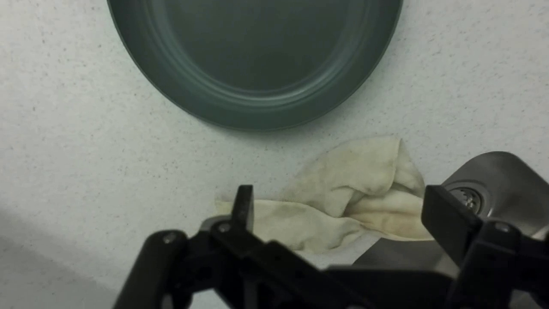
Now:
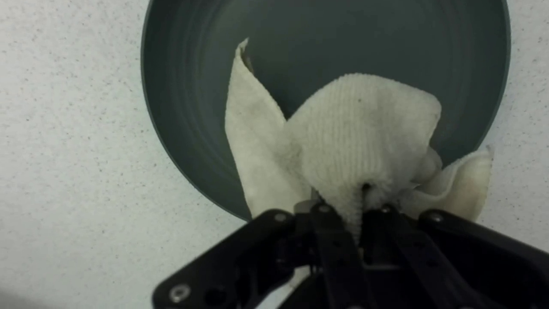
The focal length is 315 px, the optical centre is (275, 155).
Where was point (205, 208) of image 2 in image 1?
[142, 99]
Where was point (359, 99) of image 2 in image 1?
out of view
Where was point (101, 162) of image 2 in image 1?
[45, 31]
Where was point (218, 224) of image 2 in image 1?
[152, 118]
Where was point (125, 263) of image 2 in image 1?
[50, 147]
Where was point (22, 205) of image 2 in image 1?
out of view
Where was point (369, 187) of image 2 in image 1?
moved
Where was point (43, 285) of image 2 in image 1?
out of view
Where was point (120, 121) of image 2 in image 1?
out of view
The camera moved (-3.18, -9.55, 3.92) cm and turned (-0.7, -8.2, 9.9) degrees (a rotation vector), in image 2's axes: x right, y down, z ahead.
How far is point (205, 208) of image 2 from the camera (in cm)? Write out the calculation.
Same point in image 1: (142, 99)
Lens distortion: small
With the camera's turn undone = (142, 99) rotated by (0.7, 8.2, -9.9) degrees = (185, 117)
Disparity in y = 117 − 208 = -91 px
Pixels from centre = 117 − 155 = -38 px
Depth = (focal length × move down − pixels from centre × move ahead) ÷ disparity = (315 × (-9.55) − (-38) × 3.92) ÷ (-91) = (-3008.25 − (-148.96)) ÷ (-91) = -2859.29 ÷ (-91) = 31.4 cm
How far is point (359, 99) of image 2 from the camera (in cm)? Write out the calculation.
Same point in image 1: out of view, so can't triangulate
Depth ≈ 14.8 cm
